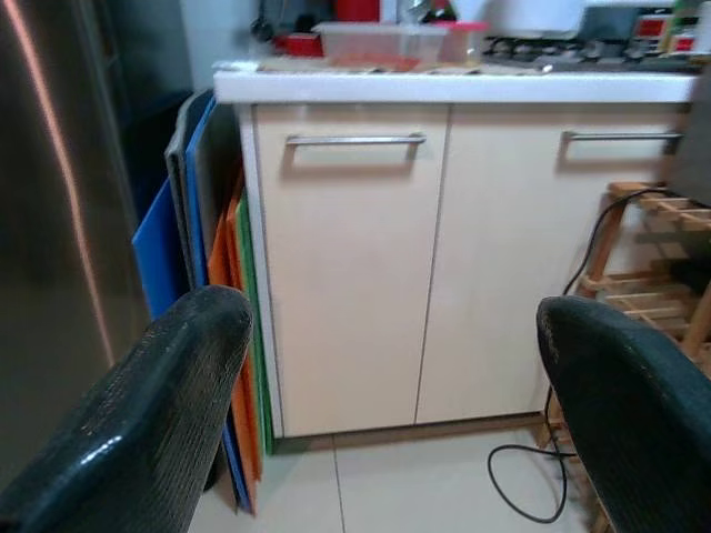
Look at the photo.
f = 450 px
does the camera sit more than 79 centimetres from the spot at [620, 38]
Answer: Yes
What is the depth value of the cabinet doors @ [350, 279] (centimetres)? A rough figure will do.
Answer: Around 81 centimetres
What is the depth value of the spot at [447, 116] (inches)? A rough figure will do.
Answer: Around 27 inches
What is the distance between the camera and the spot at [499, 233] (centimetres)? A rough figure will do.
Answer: Around 80 centimetres
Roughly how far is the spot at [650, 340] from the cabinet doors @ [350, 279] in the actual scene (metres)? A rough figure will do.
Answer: Around 0.74 metres
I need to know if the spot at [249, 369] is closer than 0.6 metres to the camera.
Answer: No
